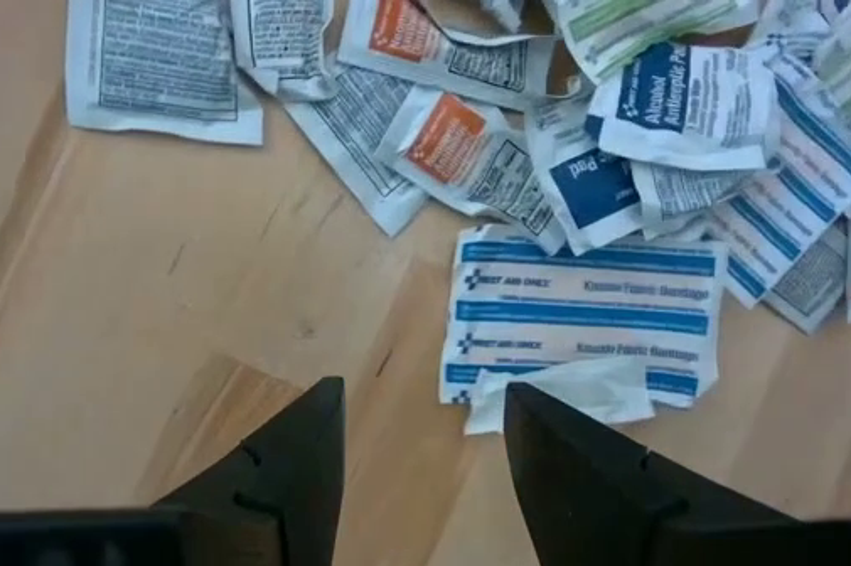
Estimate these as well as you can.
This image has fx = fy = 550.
The blue-printed bandage packet at (x=588, y=320) sits 2.9 inches from the gripper's fingertips.
